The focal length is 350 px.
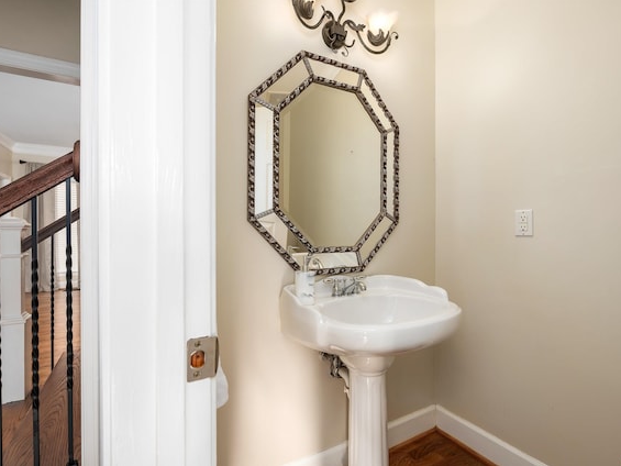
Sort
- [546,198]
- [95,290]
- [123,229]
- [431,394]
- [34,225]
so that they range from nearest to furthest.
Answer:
1. [123,229]
2. [95,290]
3. [34,225]
4. [546,198]
5. [431,394]

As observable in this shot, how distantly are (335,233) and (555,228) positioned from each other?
884mm

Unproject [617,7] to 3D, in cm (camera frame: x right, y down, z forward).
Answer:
(108, -80, 128)

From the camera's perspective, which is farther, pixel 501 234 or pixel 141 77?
pixel 501 234

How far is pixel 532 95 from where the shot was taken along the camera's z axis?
1.51m

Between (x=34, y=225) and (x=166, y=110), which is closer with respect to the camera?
(x=166, y=110)

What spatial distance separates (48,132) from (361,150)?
206 inches

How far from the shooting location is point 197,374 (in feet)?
1.68

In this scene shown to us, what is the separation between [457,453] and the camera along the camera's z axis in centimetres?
172

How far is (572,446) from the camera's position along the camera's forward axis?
1.41m

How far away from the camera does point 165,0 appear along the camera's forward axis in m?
0.48

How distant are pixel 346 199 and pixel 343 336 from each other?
2.34 feet

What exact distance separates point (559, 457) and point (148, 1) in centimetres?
197

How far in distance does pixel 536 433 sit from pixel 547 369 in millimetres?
281

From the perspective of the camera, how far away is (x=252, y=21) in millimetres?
1358

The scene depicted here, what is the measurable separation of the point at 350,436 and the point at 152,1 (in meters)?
1.52

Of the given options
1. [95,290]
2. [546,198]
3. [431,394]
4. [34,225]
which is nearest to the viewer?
[95,290]

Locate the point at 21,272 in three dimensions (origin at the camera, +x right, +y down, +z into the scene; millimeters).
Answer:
(-1666, 225, 1994)

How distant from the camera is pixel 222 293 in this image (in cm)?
131

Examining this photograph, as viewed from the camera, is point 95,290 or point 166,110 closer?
point 166,110

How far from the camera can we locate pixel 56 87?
11.4ft

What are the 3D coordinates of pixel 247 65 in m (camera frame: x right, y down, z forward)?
(-0.24, -0.64, 1.36)

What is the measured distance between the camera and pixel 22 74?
2.17 meters
